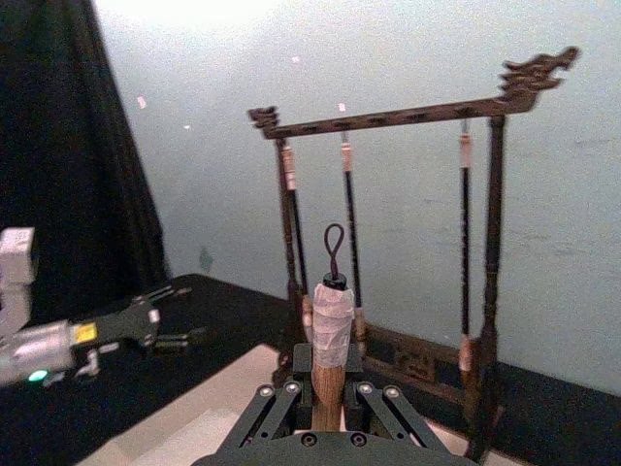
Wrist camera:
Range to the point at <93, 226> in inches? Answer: 40.0
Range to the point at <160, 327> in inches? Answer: 29.5
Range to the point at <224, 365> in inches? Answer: 23.5
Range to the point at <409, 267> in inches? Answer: 22.8
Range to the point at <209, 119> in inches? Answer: 31.4
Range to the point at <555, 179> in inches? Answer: 16.6
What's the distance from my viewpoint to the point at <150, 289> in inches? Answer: 39.5
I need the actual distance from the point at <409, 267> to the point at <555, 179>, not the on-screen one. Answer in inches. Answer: 9.0
